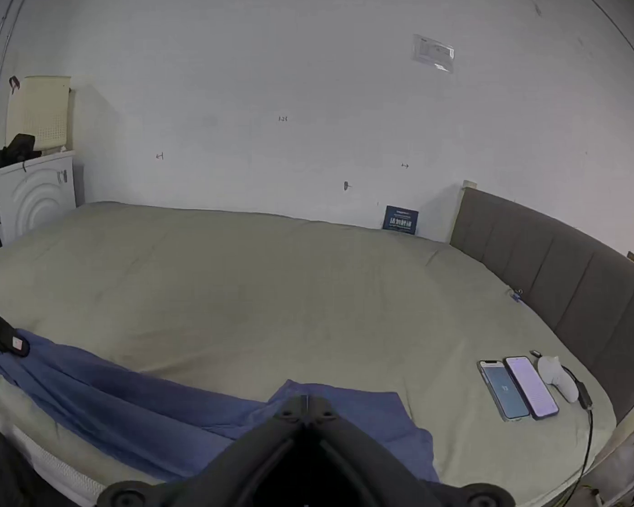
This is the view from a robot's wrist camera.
the spot at (168, 279) z-depth	534 millimeters
the spot at (247, 361) ↔ the spot at (323, 136) distance	1076 millimeters
the spot at (311, 338) z distance from camera	433 millimeters
more remote of the spot at (461, 349) and the spot at (201, 117)	The spot at (201, 117)
true distance the spot at (461, 349) to the spot at (201, 117)	1379 millimeters
